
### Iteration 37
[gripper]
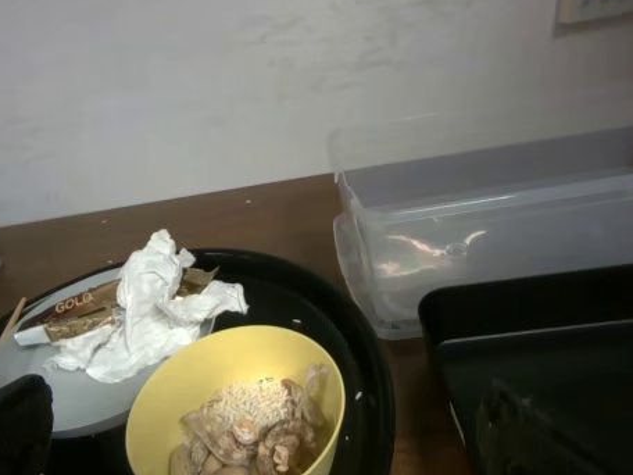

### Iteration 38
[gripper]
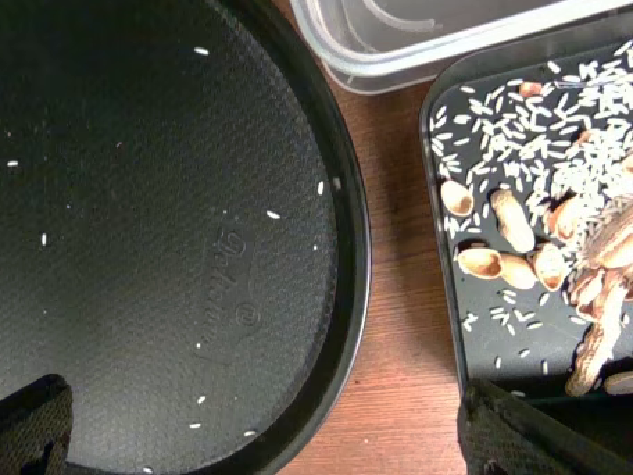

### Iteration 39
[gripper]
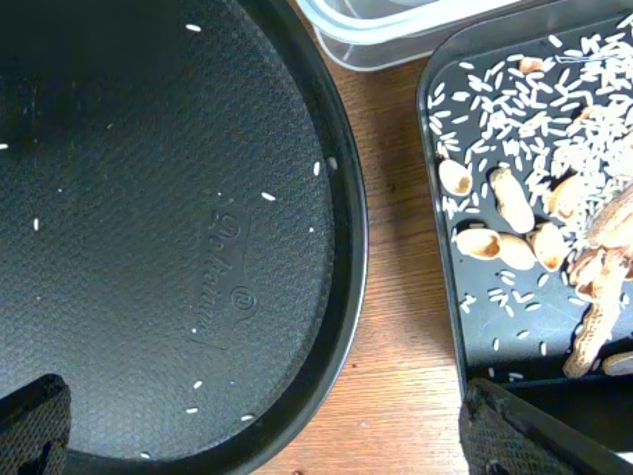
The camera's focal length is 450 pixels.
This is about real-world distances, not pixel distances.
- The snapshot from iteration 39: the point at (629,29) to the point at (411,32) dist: 8.5cm.
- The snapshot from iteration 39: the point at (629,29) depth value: 19.6cm.
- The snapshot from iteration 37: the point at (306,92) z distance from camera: 56.7cm.
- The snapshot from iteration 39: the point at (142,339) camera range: 26.2cm.
